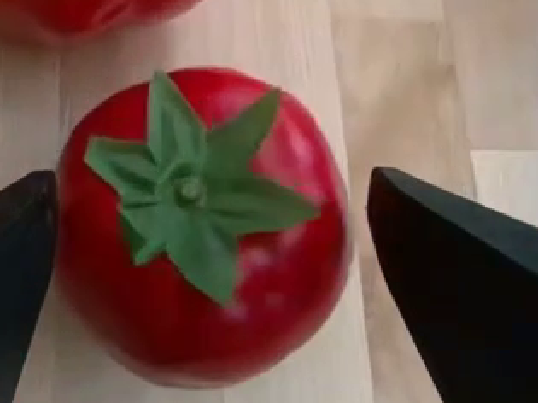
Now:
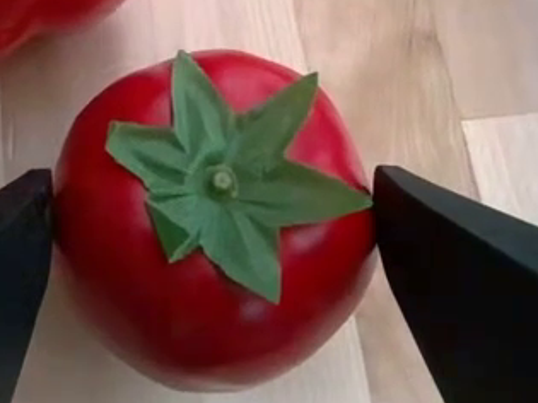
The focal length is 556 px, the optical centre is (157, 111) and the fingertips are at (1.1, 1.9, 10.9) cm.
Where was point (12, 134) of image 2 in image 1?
[69, 115]
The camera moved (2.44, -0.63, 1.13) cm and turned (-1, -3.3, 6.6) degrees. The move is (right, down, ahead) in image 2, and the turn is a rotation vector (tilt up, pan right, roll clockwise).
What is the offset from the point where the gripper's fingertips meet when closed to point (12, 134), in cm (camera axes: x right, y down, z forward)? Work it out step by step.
Same point in image 1: (69, 115)
Lens distortion: small
Without the rotation = (69, 115) rotated by (1, 3.3, -6.6) degrees = (102, 113)
Disparity in x = 102 - 12 = 90 px
Pixels from centre = 102 - 157 = -55 px
Depth = (focal length · move right - pixels from centre · move ahead) / disparity = (556 · 2.44 - (-55) · 1.13) / 90 = (1356.64 - (-62.15)) / 90 = 1418.79 / 90 = 15.8 cm
Right of the camera = (x - centre x) · depth / focal length = (12 - 157) · 15.8 / 556 = -4.1 cm
Down from the camera = (y - centre y) · depth / focal length = (134 - 111) · 15.8 / 556 = 0.7 cm
Offset = (right, down, depth) - fingertips = (-4.1, 0.7, 15.8) - (1.1, 1.9, 10.9) = (-5.2, -1.2, 4.9) cm
Is that point where the fingertips would close? no
